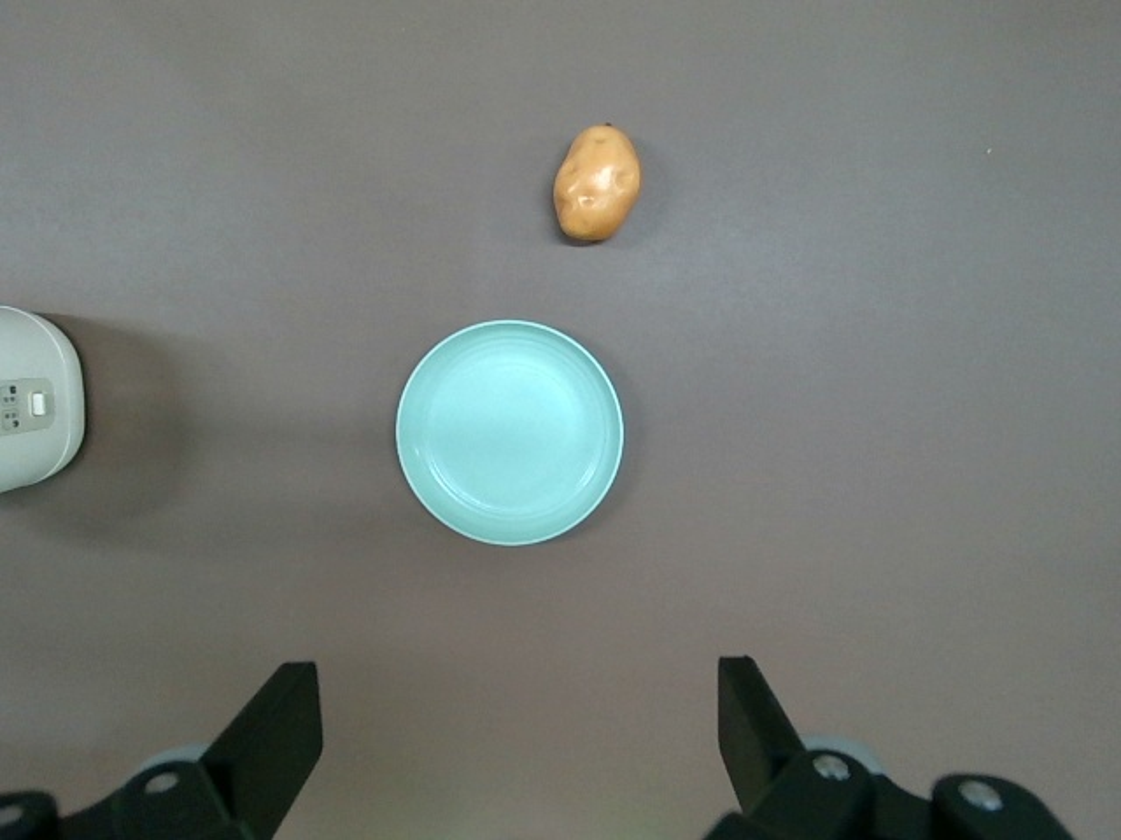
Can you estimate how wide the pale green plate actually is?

Approx. 199 mm.

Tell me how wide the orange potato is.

Approx. 67 mm.

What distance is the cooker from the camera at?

Approx. 546 mm.

